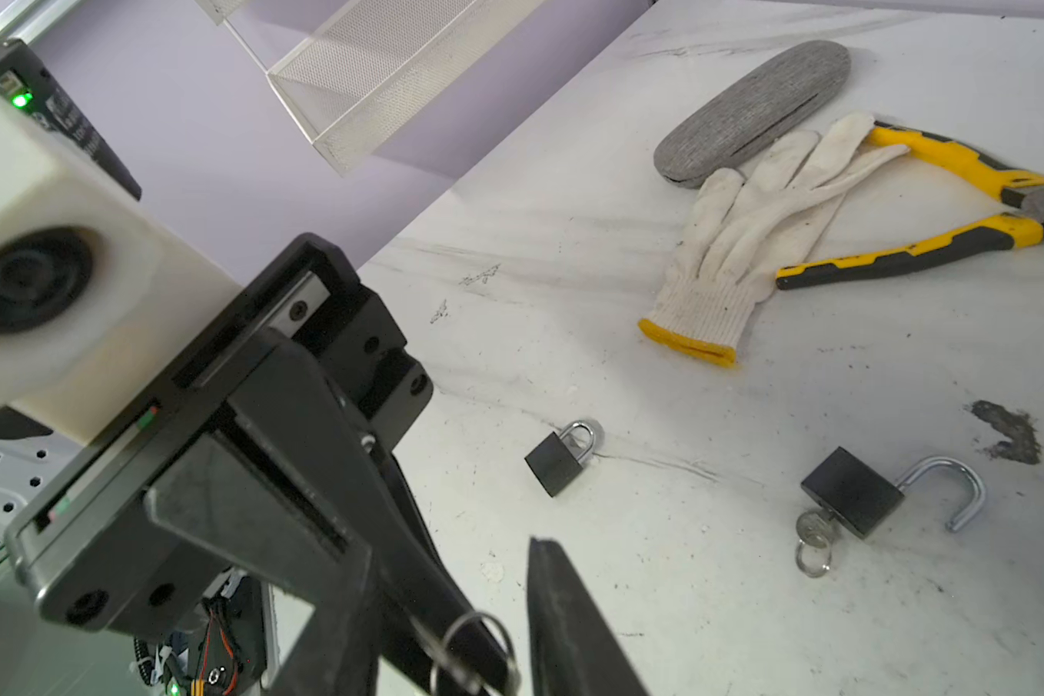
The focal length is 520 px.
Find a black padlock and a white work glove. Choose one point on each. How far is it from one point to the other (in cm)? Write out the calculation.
Black padlock: at (556, 462), depth ~ 35.2 cm
White work glove: at (756, 224), depth ~ 36.3 cm
Difference across the image ~ 20.8 cm
Depth difference = 36.3 - 35.2 = 1.1 cm
Straight-line distance = sqrt(difference across the image**2 + depth difference**2) = sqrt(20.8**2 + 1.1**2) = 20.8 cm
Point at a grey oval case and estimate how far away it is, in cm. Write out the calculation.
Position in the image: (776, 97)
Edges: (734, 84), (774, 141)
Span in pixels = sqrt((774 - 734)**2 + (141 - 84)**2) = 70 px
True span ~ 5.6 cm
Depth = focal length * true span / span in pixels = 520 * 5.6 / 70 = 41.6 cm
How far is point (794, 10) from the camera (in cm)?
51.7
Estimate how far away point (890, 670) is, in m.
0.223
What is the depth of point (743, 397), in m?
0.322
